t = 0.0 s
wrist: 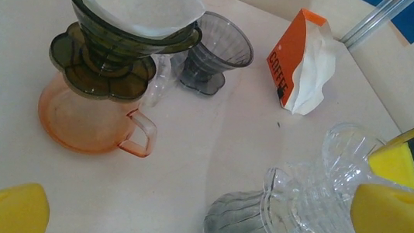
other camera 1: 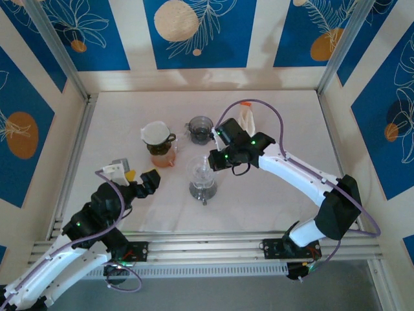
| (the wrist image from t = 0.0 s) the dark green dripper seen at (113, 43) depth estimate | 220mm |
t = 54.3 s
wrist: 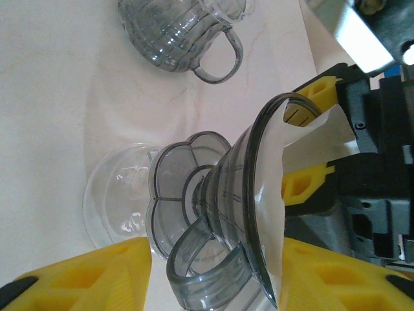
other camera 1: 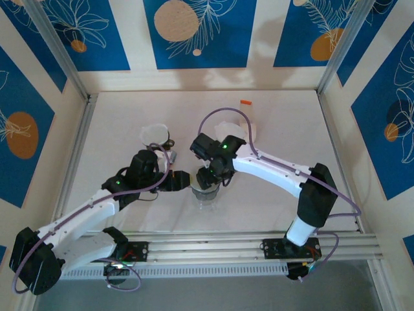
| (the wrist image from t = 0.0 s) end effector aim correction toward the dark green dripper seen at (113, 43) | Left: 61mm; up: 4mm |
